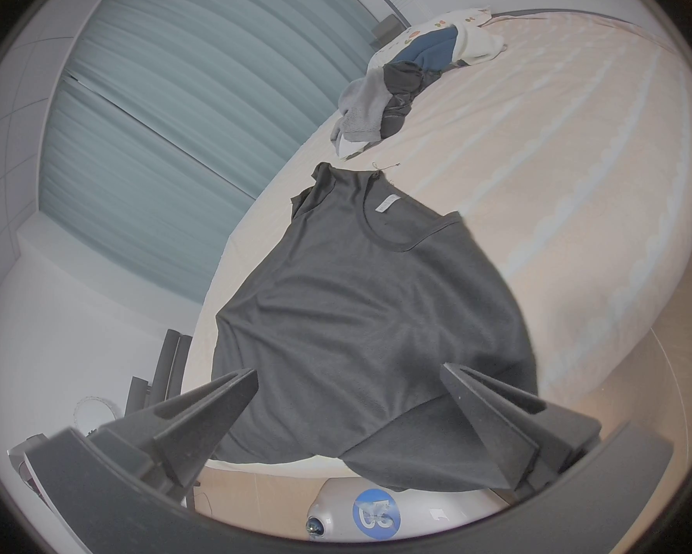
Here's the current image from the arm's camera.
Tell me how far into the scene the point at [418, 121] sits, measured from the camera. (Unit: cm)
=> 30.7 centimetres
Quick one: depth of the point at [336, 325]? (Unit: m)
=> 0.226 metres
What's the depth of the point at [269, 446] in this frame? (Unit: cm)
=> 20.7 centimetres
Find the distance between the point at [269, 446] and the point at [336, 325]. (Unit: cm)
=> 18.8 centimetres
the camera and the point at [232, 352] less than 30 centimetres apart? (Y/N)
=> N
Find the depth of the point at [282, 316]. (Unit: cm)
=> 31.2 centimetres
